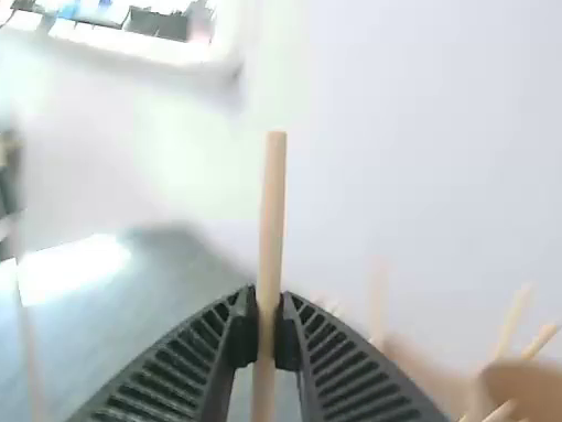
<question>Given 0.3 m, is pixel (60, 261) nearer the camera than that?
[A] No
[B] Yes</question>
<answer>A</answer>
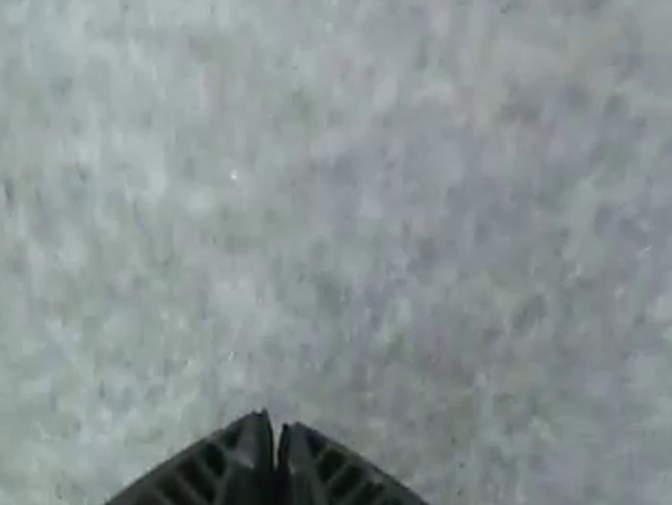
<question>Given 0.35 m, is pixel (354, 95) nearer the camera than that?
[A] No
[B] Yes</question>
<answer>B</answer>
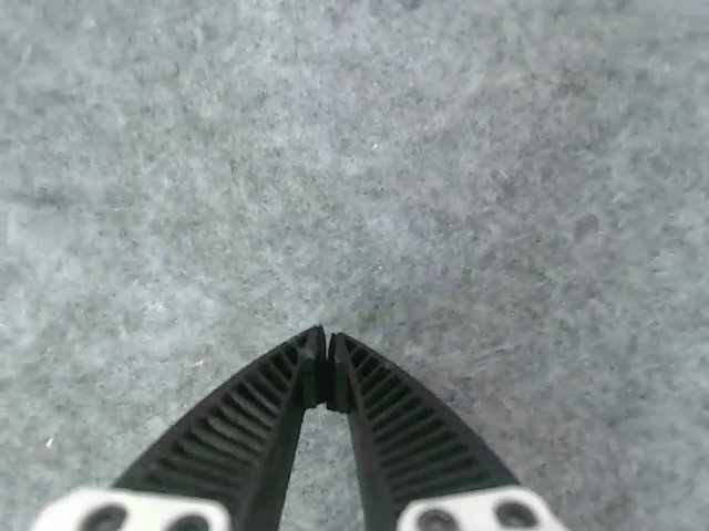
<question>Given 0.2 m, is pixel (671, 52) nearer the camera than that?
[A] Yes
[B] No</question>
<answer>A</answer>
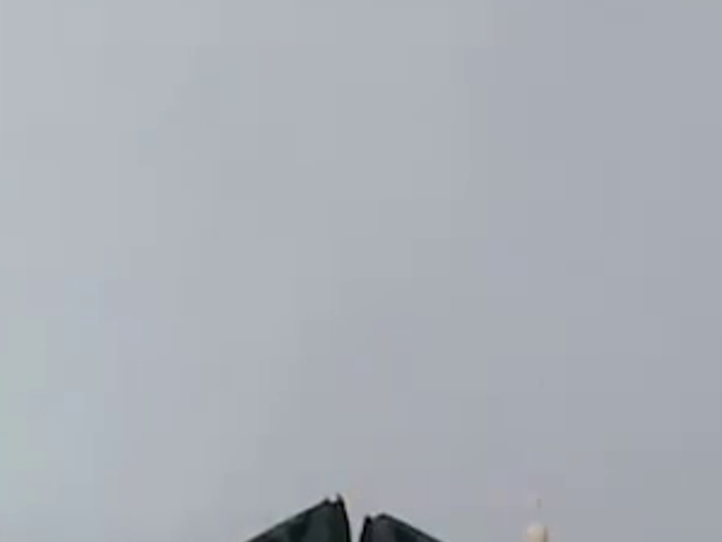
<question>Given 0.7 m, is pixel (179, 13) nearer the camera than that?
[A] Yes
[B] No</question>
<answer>A</answer>
